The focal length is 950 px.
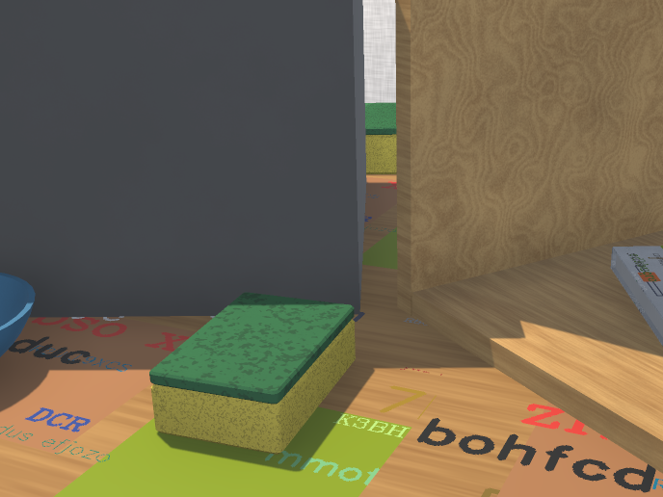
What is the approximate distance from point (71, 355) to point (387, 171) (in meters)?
0.366

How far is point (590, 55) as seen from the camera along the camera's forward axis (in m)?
0.517

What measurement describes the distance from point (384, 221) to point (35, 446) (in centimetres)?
32.9

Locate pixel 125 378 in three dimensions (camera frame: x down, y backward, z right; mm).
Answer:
(62, -452, -98)

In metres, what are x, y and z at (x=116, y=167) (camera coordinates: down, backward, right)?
(-0.042, -0.492, -0.112)

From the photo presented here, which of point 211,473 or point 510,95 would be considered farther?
point 510,95

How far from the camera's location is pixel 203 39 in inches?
18.40

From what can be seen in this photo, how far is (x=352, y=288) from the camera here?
509mm

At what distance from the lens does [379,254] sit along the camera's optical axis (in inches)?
23.63

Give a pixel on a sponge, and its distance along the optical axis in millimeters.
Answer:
(254, 372), 388 millimeters

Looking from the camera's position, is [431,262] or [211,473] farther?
[431,262]

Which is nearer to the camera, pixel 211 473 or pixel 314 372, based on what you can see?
pixel 211 473

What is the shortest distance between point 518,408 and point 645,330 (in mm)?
84

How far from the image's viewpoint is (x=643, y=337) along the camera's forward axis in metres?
0.445

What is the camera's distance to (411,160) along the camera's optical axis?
48.1 centimetres

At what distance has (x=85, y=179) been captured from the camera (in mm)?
495

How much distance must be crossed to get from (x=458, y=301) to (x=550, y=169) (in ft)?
0.321

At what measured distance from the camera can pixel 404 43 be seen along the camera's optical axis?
0.466 m
